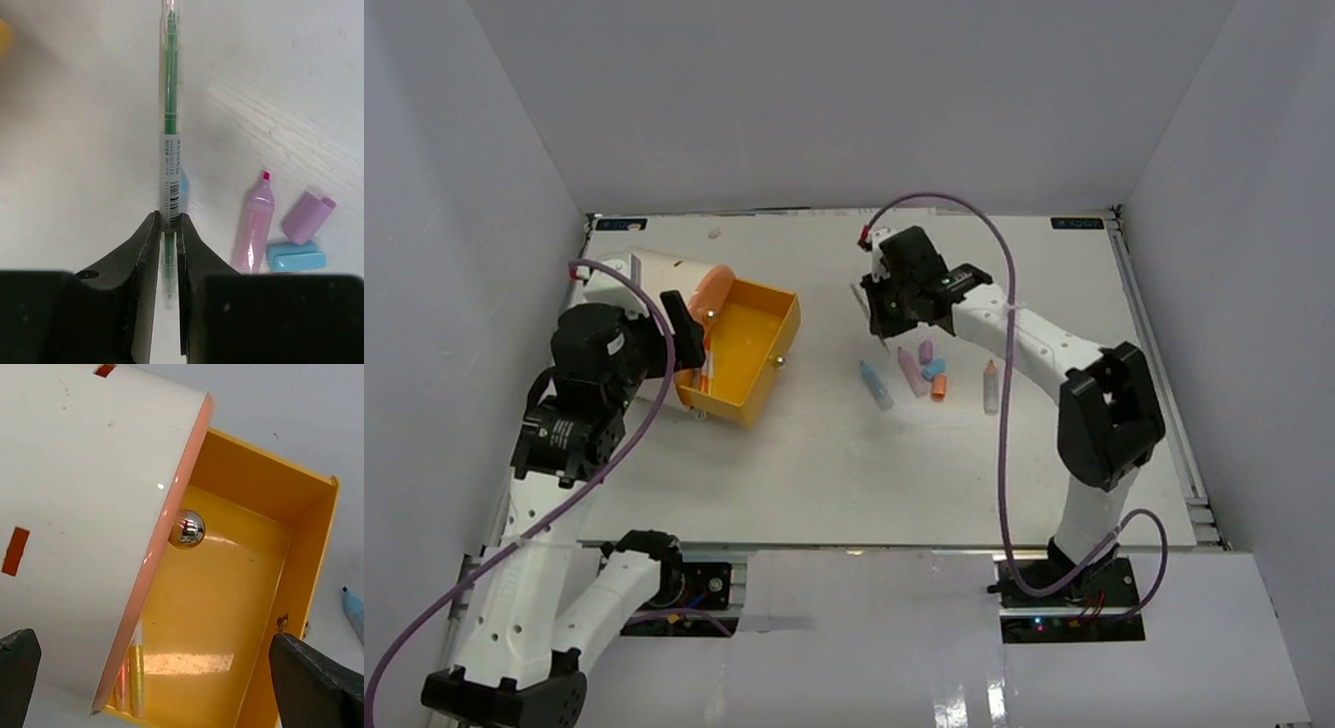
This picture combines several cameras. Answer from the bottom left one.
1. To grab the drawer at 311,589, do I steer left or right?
right
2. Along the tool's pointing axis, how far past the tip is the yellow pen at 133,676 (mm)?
73mm
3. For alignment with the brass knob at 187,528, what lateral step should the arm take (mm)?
16mm to the right
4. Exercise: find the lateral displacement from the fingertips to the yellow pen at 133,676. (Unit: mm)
21mm to the left
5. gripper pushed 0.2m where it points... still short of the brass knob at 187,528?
no
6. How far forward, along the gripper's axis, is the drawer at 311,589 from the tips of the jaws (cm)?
11.2cm
